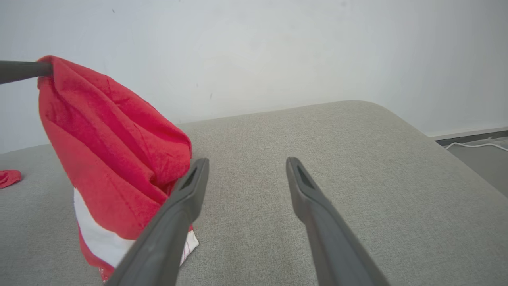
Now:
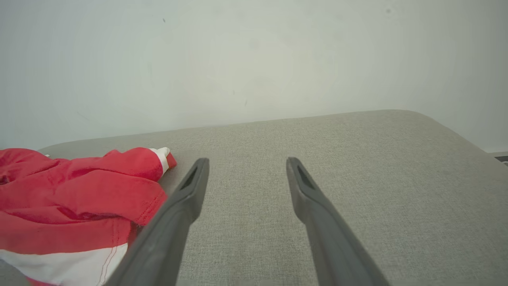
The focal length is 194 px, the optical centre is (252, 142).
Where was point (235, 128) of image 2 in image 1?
[198, 126]
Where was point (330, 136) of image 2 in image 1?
[289, 130]
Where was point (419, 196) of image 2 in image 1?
[364, 184]
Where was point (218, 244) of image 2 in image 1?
hidden
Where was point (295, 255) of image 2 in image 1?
[247, 251]
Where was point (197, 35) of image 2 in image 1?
[153, 29]
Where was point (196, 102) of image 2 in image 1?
[158, 99]
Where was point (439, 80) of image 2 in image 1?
[393, 70]
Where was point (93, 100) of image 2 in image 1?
hidden
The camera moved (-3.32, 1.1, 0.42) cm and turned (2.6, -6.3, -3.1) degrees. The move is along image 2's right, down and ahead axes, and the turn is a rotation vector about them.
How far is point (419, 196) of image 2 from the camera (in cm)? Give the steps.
Match in image 1: (364, 184)
Lens distortion: too large to triangulate
Depth ≈ 23.3 cm
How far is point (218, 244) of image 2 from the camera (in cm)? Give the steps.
Match in image 1: hidden, so can't triangulate
Depth ≈ 21.0 cm
